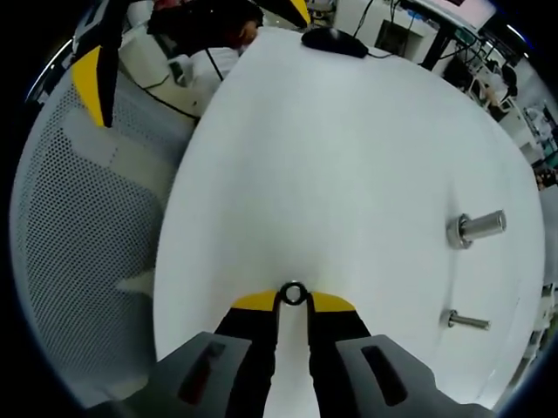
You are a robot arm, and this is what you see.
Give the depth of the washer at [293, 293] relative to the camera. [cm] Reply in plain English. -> From the look of it, the washer at [293, 293] is 11.9 cm from the camera.
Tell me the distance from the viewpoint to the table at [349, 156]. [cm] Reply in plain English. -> Relative to the camera, the table at [349, 156] sits at a depth of 14.9 cm.
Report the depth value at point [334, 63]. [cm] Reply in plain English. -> Point [334, 63] lies at roughly 19.2 cm from the camera.
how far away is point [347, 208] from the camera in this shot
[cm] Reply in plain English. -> The camera sees point [347, 208] at a depth of 13.7 cm.
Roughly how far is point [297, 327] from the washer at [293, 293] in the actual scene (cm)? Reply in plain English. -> The estimated distance from the washer at [293, 293] to point [297, 327] is 2.7 cm.
